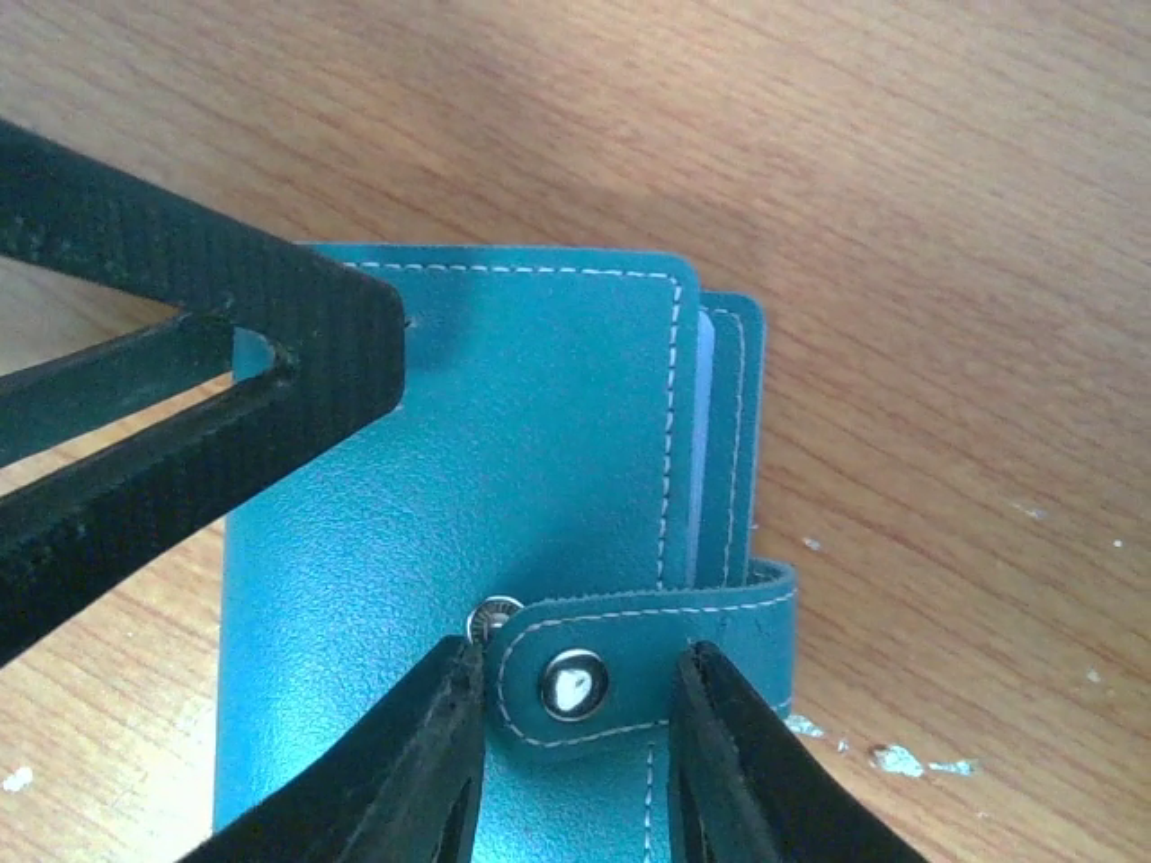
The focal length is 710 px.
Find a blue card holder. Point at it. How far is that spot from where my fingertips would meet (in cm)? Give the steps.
Where the fingertips would meet: at (585, 667), depth ≈ 9.6 cm
Blue card holder: at (562, 462), depth ≈ 9.5 cm
Ahead = object depth - fingertip depth = 9.5 - 9.6 = -0.1 cm
Right of the fingertips ≈ -0.3 cm
Down from the fingertips ≈ -2.8 cm
Straight-line distance = √(ahead² + right² + down²) = √((-0.1)² + (-0.3)² + (-2.8)²) = 2.8 cm
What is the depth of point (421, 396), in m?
0.095
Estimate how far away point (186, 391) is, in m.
0.122
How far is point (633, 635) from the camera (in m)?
0.090
